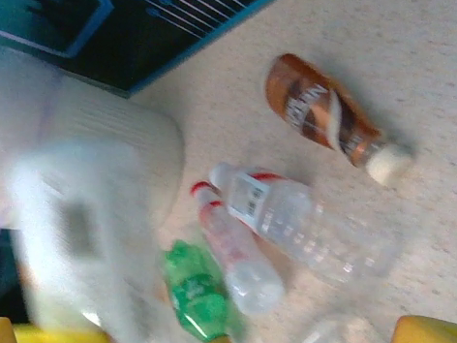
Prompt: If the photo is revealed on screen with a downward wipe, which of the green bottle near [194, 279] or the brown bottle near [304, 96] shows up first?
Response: the brown bottle

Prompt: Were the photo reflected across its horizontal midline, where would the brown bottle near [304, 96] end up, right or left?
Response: right

